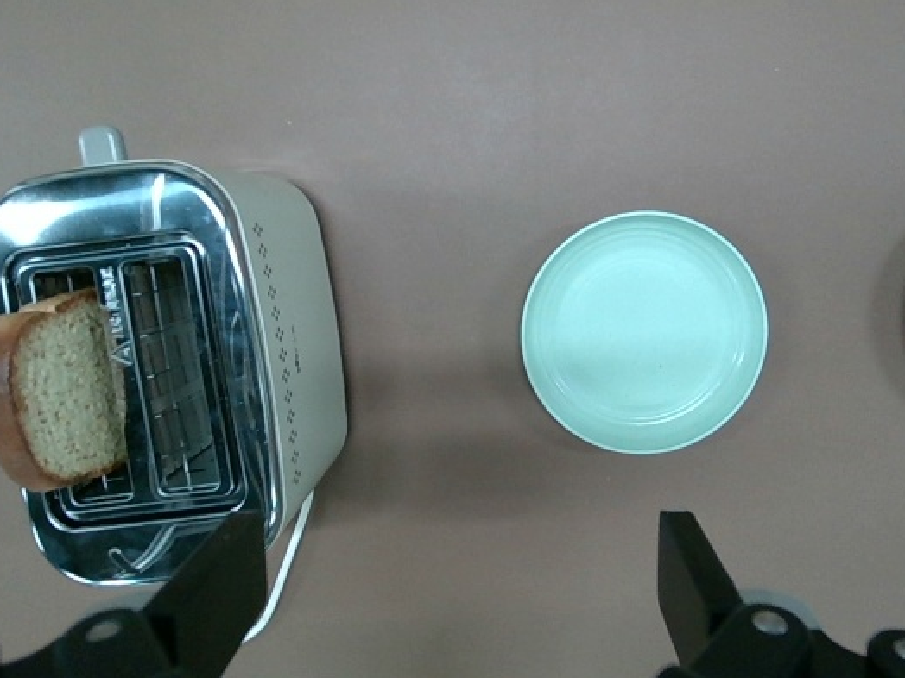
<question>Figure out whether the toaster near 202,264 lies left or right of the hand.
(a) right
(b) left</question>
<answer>(b)</answer>
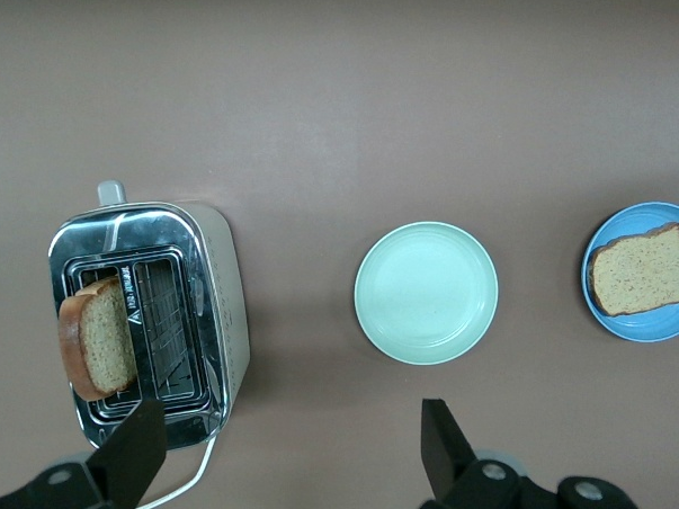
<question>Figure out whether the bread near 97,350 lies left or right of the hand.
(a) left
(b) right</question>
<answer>(a)</answer>
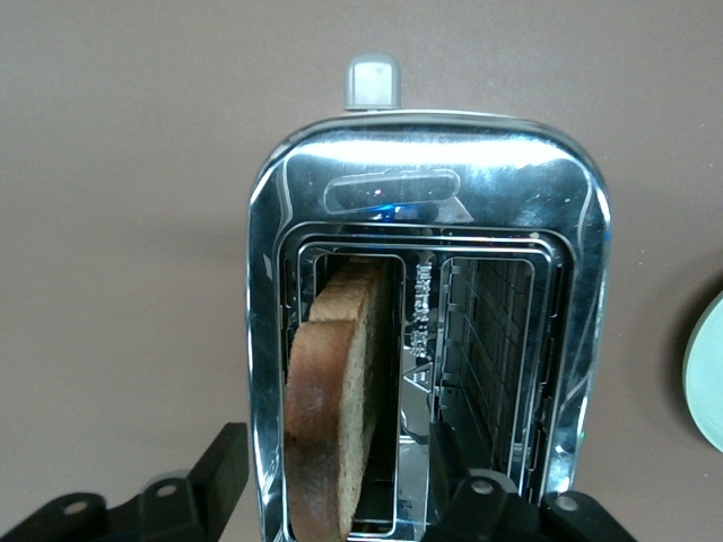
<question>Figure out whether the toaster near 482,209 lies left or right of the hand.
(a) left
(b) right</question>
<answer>(b)</answer>
